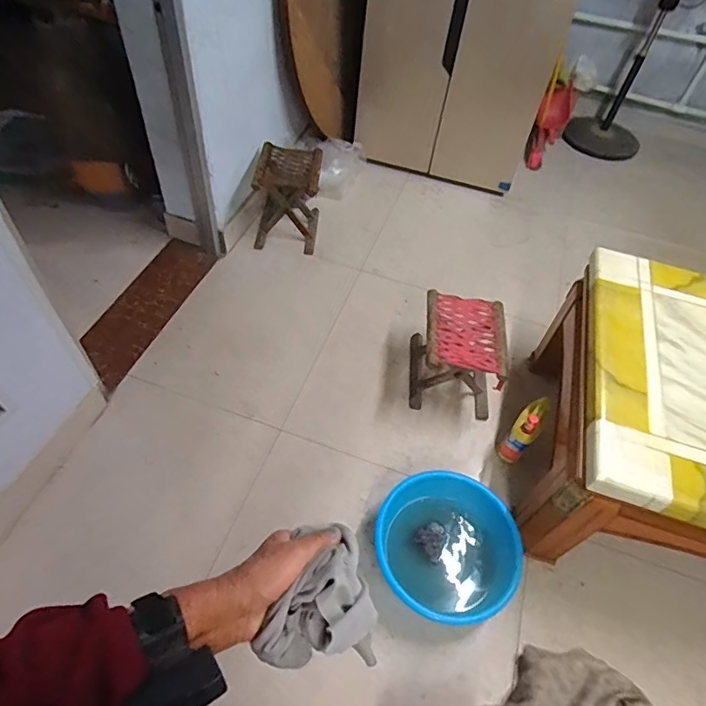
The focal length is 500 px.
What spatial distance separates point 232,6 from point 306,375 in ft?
4.058

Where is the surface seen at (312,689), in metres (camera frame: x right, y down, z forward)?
(-0.099, 0.818, 1.222)

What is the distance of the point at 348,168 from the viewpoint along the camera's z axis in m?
2.563

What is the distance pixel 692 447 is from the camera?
3.677 ft

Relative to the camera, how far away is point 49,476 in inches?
59.30

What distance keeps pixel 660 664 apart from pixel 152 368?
1.743m

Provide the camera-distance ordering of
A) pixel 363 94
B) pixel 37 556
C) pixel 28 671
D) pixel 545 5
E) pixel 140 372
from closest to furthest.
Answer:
pixel 28 671, pixel 37 556, pixel 140 372, pixel 545 5, pixel 363 94

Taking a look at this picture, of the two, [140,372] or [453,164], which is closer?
[140,372]

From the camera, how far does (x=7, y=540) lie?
4.525ft

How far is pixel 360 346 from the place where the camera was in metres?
1.937

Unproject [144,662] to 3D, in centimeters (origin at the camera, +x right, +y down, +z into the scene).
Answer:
(-16.1, 23.9, 38.8)

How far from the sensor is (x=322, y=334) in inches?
77.90

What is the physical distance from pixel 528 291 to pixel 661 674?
1.552 meters

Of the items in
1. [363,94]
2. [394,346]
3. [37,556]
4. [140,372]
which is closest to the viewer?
[37,556]

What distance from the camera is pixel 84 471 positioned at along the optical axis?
5.052ft

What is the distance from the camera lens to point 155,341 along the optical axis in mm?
1876

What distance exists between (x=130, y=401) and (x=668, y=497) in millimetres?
1542

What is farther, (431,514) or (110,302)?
(110,302)

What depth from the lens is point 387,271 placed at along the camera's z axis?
238.2cm

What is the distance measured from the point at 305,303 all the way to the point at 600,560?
54.09 inches

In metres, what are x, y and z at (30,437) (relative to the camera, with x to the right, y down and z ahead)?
(-0.821, 0.214, 1.280)

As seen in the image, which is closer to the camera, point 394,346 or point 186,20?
point 186,20

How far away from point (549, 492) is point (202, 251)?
1644mm
